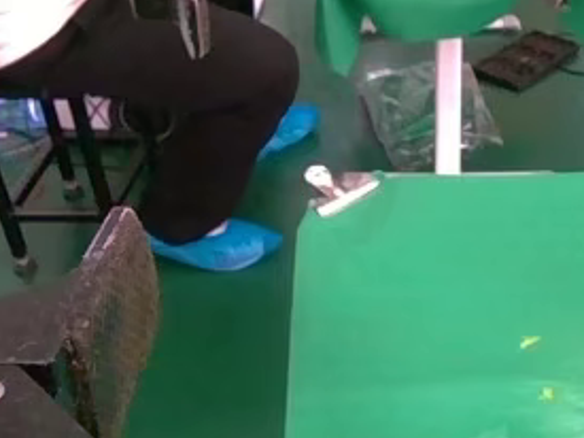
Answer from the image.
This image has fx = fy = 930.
nearest to cam (the point at (x=376, y=430)|the point at (x=421, y=247)): The point at (x=376, y=430).
the point at (x=49, y=432) range from camera: 0.10 meters.
depth to the point at (x=362, y=326): 0.80 meters.
